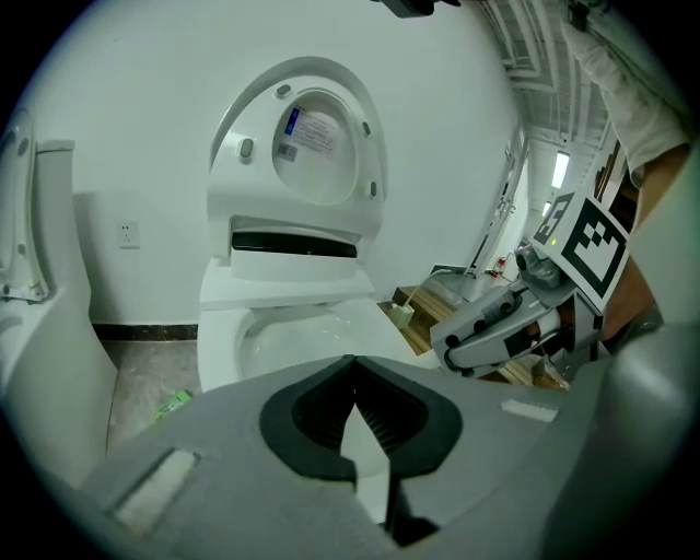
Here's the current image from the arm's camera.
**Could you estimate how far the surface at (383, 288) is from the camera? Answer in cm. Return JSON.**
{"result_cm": 99.6}

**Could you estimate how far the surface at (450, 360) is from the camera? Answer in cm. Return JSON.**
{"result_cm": 13.7}

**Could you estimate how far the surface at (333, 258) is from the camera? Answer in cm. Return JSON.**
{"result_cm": 38.7}

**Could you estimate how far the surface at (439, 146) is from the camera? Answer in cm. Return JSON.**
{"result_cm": 64.1}

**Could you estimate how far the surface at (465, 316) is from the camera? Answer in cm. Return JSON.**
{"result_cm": 14.0}

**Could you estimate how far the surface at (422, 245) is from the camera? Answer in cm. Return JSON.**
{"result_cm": 99.3}

